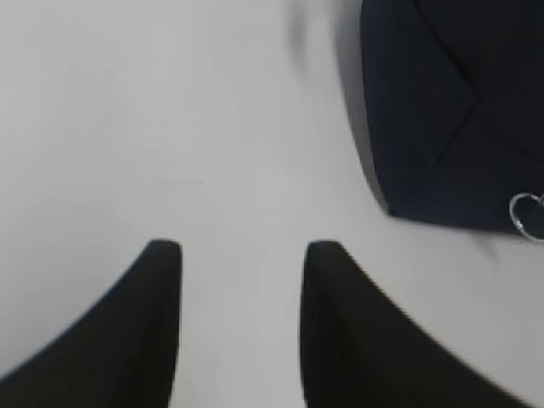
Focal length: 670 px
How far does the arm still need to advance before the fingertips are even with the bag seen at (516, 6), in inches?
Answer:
Approximately 8.6 in.
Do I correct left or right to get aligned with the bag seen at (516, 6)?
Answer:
I'm going with right.
